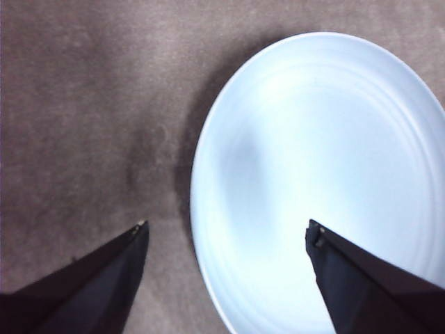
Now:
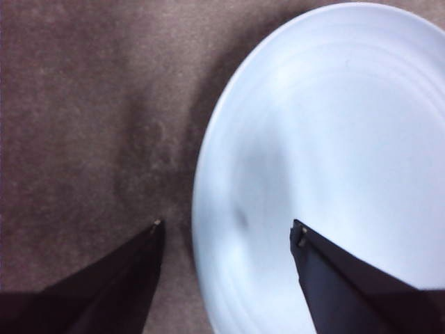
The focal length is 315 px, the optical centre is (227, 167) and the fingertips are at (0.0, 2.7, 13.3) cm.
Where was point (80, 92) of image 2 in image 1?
[101, 102]
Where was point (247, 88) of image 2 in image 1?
[233, 99]
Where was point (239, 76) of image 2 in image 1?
[227, 90]
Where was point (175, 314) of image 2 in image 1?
[175, 283]
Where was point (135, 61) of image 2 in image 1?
[145, 77]
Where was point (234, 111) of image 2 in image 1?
[224, 118]
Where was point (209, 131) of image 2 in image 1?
[203, 134]
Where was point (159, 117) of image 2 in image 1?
[163, 122]
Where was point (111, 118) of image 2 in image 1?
[125, 122]
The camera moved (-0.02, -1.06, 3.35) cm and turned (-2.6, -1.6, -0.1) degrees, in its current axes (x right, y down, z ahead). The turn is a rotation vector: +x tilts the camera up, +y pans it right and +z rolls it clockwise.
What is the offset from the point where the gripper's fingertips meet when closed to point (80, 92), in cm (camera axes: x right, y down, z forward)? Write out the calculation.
Match in image 1: (101, 102)
Lens distortion: small
Without the rotation = (101, 102) rotated by (2.6, 1.6, 0.1) degrees = (110, 88)
Parallax in x = 110 - 80 = 30 px
Pixels from centre = 110 - 227 = -117 px
Depth = (focal length × move right - pixels from centre × move ahead) / parallax = (315 × (-0.02) - (-117) × 3.35) / 30 = (-6.3 - (-391.95)) / 30 = 385.65 / 30 = 12.9 cm
Right of the camera = (x - centre x) × depth / focal length = (80 - 227) × 12.9 / 315 = -6.0 cm
Down from the camera = (y - centre y) × depth / focal length = (92 - 167) × 12.9 / 315 = -3.1 cm
Offset = (right, down, depth) - fingertips = (-6.0, -3.1, 12.9) - (0.0, 2.7, 13.3) = (-6.0, -5.8, -0.4) cm
Would the fingertips close on that exact spot? no
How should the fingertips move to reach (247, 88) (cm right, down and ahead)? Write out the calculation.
Match in image 1: (233, 99)
Lens distortion: small
Without the rotation = (233, 99) rotated by (2.6, 1.6, 0.1) degrees = (242, 84)
Parallax in x = 242 - 247 = -5 px, too small to triangulate
Estimated depth ≈ 14.9 cm
Right of the camera = (x - centre x) × depth / focal length = (247 - 227) × 14.9 / 315 = 0.9 cm
Down from the camera = (y - centre y) × depth / focal length = (88 - 167) × 14.9 / 315 = -3.7 cm
Offset = (right, down, depth) - fingertips = (0.9, -3.7, 14.9) - (0.0, 2.7, 13.3) = (0.9, -6.4, 1.6) cm
Would the fingertips close on that exact spot? no
